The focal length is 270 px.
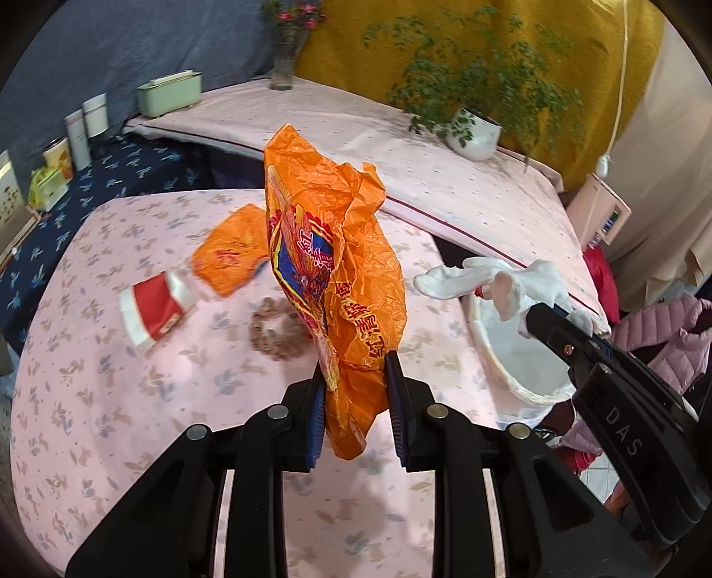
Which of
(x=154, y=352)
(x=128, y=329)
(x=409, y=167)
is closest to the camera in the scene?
(x=128, y=329)

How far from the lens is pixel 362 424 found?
10.8cm

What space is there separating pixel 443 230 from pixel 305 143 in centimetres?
37.2

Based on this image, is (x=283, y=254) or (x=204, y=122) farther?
(x=204, y=122)

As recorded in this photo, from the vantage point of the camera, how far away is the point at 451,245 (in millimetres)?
473

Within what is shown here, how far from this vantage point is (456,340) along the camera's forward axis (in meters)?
0.330

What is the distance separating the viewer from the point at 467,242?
0.450 m

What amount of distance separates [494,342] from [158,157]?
0.945 metres

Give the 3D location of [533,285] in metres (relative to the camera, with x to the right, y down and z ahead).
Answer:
(0.103, -0.002, 0.136)

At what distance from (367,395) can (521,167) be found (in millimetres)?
1039

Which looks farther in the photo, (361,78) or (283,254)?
(361,78)

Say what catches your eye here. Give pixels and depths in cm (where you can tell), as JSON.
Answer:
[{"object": "white glove", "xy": [498, 277]}, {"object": "pink table", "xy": [111, 400]}, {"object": "crumpled orange plastic bag", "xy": [331, 266], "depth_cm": 12.5}, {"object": "brown beaded ring", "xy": [276, 334]}, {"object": "lined trash bin", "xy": [484, 351], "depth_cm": 32.0}]

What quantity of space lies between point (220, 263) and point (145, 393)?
0.177 meters

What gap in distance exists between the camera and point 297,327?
11.73 inches

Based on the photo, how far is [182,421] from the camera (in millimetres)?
204

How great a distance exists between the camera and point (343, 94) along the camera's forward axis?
909 mm

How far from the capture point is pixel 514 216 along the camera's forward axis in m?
0.540

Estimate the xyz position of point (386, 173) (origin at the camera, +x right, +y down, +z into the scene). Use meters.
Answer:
(0.054, -0.213, 0.474)
